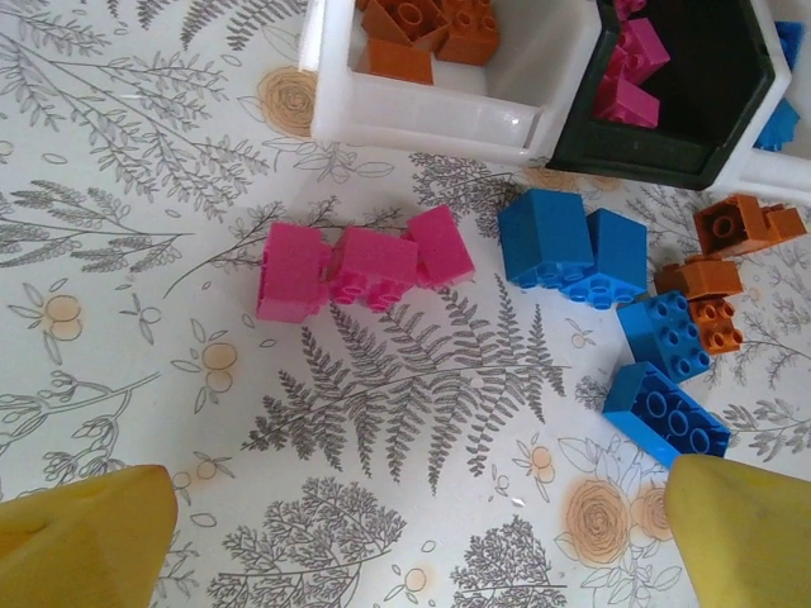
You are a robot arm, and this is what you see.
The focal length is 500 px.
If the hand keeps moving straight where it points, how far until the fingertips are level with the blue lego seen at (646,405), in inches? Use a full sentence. In the pointing direction, the distance still to close between the jaws and the blue lego seen at (646,405) is 5.1 in.
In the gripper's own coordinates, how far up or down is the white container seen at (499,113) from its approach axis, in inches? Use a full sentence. The TCP, moving up or down in gripper coordinates to center on the white container seen at (499,113), needs to go 2.0 in up.
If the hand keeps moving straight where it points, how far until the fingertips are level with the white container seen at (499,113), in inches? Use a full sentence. In the pointing direction, the distance still to close between the jaws and the white container seen at (499,113) is 7.0 in.
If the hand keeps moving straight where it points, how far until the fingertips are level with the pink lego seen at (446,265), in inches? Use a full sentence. In the pointing direction, the distance still to close between the jaws and the pink lego seen at (446,265) is 5.0 in.
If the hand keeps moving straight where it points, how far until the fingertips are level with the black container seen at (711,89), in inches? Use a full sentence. In the pointing direction, the distance still to close between the jaws and the black container seen at (711,89) is 9.6 in.
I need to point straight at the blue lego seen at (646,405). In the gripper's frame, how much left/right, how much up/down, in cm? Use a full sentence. The sideways and vertical offset from the gripper's axis to the blue lego seen at (646,405) is 11.5 cm right and 8.0 cm down.
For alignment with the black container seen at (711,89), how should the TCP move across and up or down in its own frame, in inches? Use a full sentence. To center the black container seen at (711,89) on the tool axis, the gripper moves 6.8 in right and 2.4 in up.
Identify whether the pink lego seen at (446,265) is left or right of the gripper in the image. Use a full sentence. In this image, the pink lego seen at (446,265) sits on the gripper's right.
